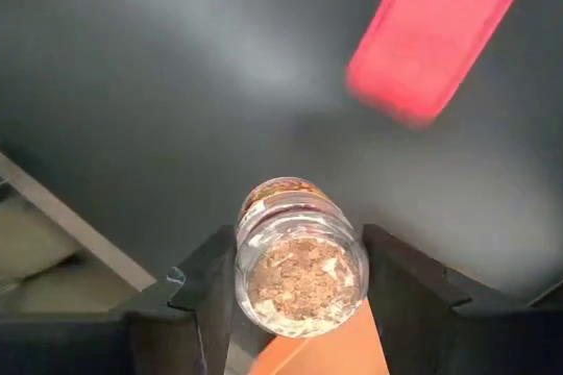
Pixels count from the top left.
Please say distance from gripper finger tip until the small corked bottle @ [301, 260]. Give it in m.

0.021 m

